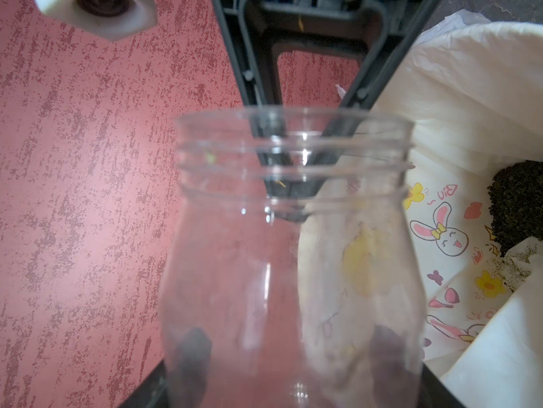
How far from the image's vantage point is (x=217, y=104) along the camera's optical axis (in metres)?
0.505

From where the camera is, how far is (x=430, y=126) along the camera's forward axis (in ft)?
0.747

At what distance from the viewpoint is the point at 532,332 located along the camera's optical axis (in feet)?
0.420

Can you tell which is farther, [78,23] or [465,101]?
[465,101]

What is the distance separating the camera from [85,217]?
40.6 cm

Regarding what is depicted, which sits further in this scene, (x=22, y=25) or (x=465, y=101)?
(x=22, y=25)

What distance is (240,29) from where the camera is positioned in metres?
0.069

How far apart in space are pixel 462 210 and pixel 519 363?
221mm

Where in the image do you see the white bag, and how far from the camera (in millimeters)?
(494, 88), 144 millimeters

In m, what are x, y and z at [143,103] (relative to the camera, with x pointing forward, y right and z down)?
(0.459, -0.243, -0.181)

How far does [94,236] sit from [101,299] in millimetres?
97

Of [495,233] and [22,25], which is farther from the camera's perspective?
[22,25]

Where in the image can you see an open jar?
(293, 265)

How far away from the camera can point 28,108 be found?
403mm

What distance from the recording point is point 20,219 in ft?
1.251

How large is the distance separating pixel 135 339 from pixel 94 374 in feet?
0.215

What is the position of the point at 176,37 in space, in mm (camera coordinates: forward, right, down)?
(498, -199, -328)

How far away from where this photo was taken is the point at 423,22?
5.4 cm

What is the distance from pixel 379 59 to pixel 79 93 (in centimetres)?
53.7
